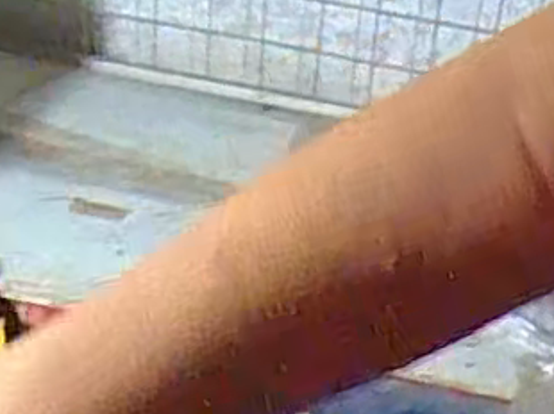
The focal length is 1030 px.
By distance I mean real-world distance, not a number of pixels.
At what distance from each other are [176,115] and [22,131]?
0.163 meters

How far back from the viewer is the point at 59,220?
2.892ft

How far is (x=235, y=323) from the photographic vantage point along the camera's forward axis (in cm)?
26.8

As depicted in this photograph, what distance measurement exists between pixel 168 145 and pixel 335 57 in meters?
0.223

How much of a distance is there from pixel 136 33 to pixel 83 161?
21.2 centimetres

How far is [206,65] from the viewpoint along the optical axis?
1141 millimetres

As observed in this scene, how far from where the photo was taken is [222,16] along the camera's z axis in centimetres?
111.5

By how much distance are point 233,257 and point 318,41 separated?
86.2cm

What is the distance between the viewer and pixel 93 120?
101.0 centimetres

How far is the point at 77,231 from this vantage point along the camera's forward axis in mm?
877

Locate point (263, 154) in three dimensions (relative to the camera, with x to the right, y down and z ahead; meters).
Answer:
(-0.012, -0.052, 1.020)

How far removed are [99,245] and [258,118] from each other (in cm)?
27.6

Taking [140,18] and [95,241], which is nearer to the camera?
[95,241]

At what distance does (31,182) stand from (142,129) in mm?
144

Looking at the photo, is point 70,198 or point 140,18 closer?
point 70,198

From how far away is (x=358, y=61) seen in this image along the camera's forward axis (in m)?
1.108

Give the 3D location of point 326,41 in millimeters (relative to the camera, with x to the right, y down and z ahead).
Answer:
(53, -180, 1114)

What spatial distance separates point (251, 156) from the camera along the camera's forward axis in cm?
100.8

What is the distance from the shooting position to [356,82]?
3.563 feet

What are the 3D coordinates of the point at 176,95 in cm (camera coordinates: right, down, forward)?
(-10.5, -11.9, 110.2)
